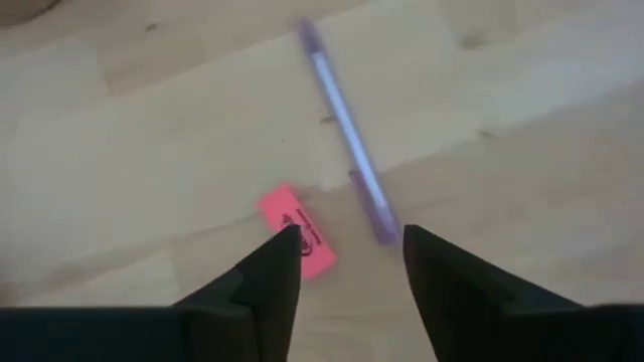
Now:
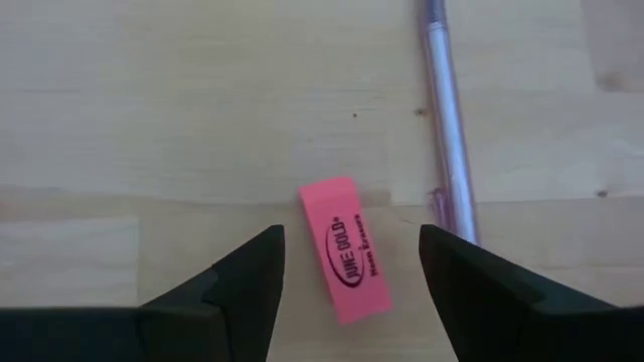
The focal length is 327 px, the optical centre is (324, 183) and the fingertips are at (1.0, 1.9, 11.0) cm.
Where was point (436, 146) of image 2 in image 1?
[342, 140]
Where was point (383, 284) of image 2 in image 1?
[327, 248]
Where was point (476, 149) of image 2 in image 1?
[371, 131]
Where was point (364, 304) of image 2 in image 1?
[318, 266]
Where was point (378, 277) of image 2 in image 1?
[323, 244]
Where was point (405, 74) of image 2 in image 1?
[307, 97]
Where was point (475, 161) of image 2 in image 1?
[372, 139]
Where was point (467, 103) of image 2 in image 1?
[356, 98]
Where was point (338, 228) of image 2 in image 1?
[288, 221]
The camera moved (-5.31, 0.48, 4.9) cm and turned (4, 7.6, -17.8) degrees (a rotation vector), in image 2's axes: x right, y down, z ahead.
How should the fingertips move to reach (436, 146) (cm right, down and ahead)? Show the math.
Match in image 1: (342, 140)
Lens distortion: small
Without the rotation = (342, 140) rotated by (-4, -7.6, 17.8) degrees = (308, 164)
Shift in x = 308 − 436 = -128 px
Pixels from centre = 308 − 324 = -16 px
Depth = (focal length × move right − pixels from centre × move ahead) / shift = (327 × (-5.31) − (-16) × 4.9) / (-128) = (-1736.37 − (-78.4)) / (-128) = -1657.97 / (-128) = 13.0 cm
Right of the camera = (x − centre x) × depth / focal length = (436 − 324) × 13.0 / 327 = 4.5 cm
Down from the camera = (y − centre y) × depth / focal length = (146 − 183) × 13.0 / 327 = -1.5 cm
Offset = (right, down, depth) − fingertips = (4.5, -1.5, 13.0) − (1.0, 1.9, 11.0) = (3.5, -3.4, 2.0) cm
Between the fingers? no
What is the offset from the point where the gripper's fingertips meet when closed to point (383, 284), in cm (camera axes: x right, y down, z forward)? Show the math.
Match in image 1: (327, 248)
Lens distortion: small
Without the rotation = (327, 248) rotated by (-4, -7.6, 17.8) degrees = (260, 264)
Shift in x = 260 − 383 = -123 px
Pixels from centre = 260 − 324 = -64 px
Depth = (focal length × move right − pixels from centre × move ahead) / shift = (327 × (-5.31) − (-64) × 4.9) / (-123) = (-1736.37 − (-313.6)) / (-123) = -1422.77 / (-123) = 11.6 cm
Right of the camera = (x − centre x) × depth / focal length = (383 − 324) × 11.6 / 327 = 2.1 cm
Down from the camera = (y − centre y) × depth / focal length = (284 − 183) × 11.6 / 327 = 3.6 cm
Offset = (right, down, depth) − fingertips = (2.1, 3.6, 11.6) − (1.0, 1.9, 11.0) = (1.1, 1.7, 0.6) cm
Between the fingers? maybe
